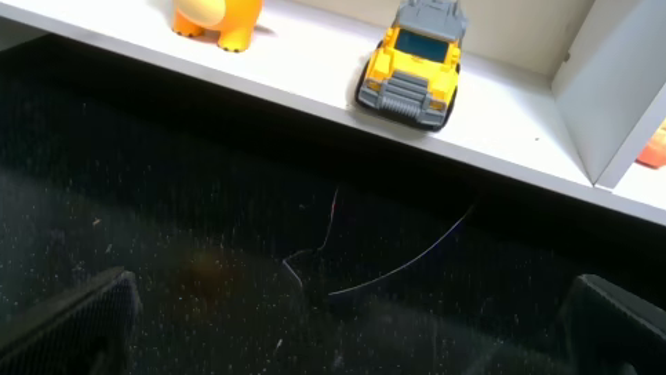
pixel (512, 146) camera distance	31.1 cm
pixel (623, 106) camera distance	28.6 cm
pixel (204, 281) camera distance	28.0 cm
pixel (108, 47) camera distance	31.6 cm
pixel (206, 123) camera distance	41.7 cm
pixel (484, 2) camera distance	41.7 cm
